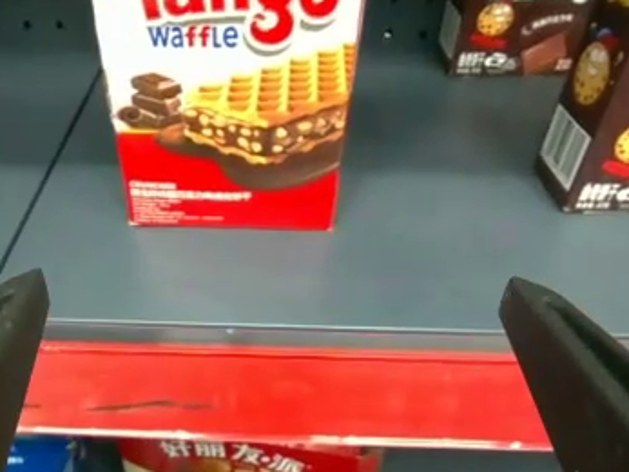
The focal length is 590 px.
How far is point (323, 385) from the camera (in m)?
0.238
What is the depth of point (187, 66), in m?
0.236
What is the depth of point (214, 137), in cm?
25.9
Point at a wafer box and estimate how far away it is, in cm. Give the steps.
Position in the image: (229, 55)
Opposite edges: (109, 107), (347, 107)
Span in pixels = 347 − 109 = 238 px
Actual span ≈ 10.1 cm
Distance from the camera = focal length × actual span ÷ span in pixels = 590 × 10.1 ÷ 238 = 25.0 cm
